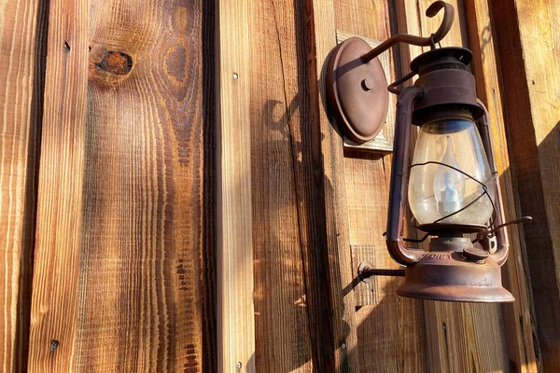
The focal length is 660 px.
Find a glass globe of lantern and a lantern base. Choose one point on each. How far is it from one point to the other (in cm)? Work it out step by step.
Glass globe of lantern: at (446, 175), depth ≈ 78.6 cm
Lantern base: at (455, 279), depth ≈ 72.7 cm
Gap across the image ≈ 11.6 cm
Depth gap = 78.6 − 72.7 = 5.9 cm
Straight-line distance = √(gap across the image² + depth gap²) = √(11.6² + 5.9²) = 13.0 cm
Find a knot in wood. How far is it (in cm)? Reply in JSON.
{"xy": [116, 62], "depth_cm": 79.5}
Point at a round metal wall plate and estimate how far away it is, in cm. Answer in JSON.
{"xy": [357, 90], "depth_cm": 92.1}
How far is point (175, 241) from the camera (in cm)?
79.4
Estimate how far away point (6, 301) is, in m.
0.690
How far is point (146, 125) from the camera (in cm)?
80.0
